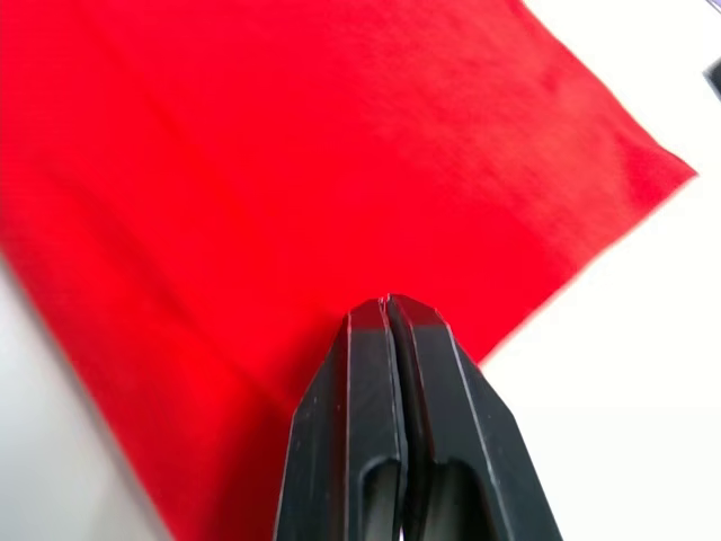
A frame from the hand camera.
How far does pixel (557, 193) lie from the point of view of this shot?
The camera is 0.132 m from pixel (557, 193).
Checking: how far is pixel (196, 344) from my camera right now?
0.087 m, roughly.
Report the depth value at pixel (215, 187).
0.103 m, roughly.
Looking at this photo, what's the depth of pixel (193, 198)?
Somewhere near 0.100 m.
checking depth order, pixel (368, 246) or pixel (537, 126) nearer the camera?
I'd say pixel (368, 246).
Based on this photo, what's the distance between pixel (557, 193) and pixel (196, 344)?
roughly 0.109 m
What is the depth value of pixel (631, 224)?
0.136 m from the camera.
